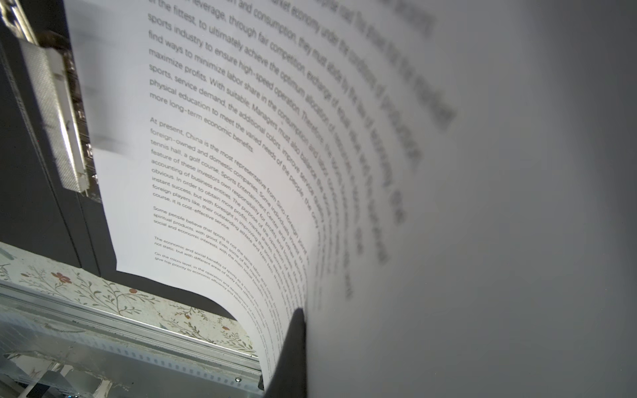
(1) How far from the camera would you say point (110,196) is?
Solution: The distance from the camera to point (110,196) comes out to 15.1 centimeters.
(2) The sheet at pixel (241,172) is how far from the camera?
Solution: Looking through the camera, the sheet at pixel (241,172) is about 10.9 centimeters away.
(3) Measure the straight-line distance from point (114,331) to the sheet at pixel (241,172).
Solution: The distance from point (114,331) to the sheet at pixel (241,172) is 34.6 centimeters.
(4) Please tell me the depth of point (184,302) as seen from the camera.
Solution: The depth of point (184,302) is 22.8 centimeters.
(5) Point (114,331) and point (121,161): which of them is farther from the lens?
Solution: From the camera's viewpoint, the farther of point (114,331) and point (121,161) is point (114,331).
(6) Give the 3D distance separating point (328,66) and point (146,166).
Solution: Measured point to point, point (328,66) and point (146,166) are 10.9 centimeters apart.
